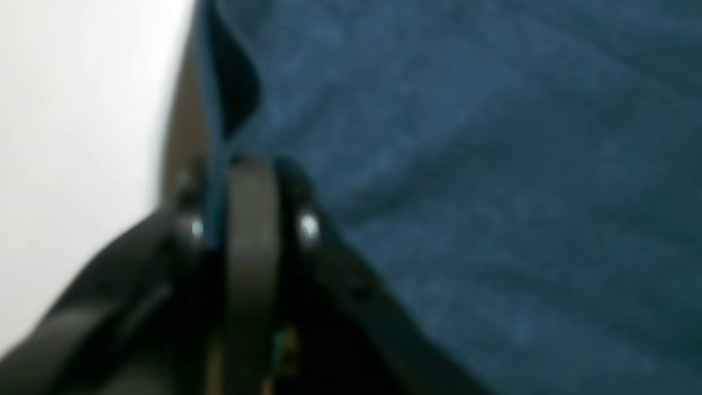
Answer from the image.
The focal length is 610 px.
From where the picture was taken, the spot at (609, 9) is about 183 millimeters away.
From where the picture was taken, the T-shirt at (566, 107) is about 171 millimeters away.
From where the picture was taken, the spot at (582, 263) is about 162 millimeters away.
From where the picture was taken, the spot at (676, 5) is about 189 millimeters away.
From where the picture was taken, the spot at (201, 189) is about 104 millimeters away.
